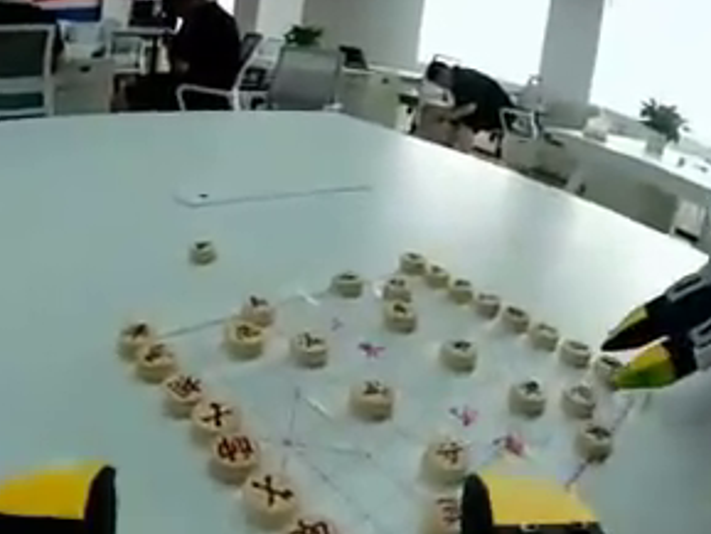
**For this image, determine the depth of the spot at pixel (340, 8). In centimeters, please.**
About 575.3 cm.

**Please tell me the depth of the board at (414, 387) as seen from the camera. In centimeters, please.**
About 33.1 cm.

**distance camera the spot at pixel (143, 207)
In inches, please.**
About 20.9 in.

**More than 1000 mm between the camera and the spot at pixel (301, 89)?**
Yes.

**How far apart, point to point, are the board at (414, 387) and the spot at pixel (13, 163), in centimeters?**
About 62.7 cm.

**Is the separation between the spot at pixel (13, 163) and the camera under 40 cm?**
No.

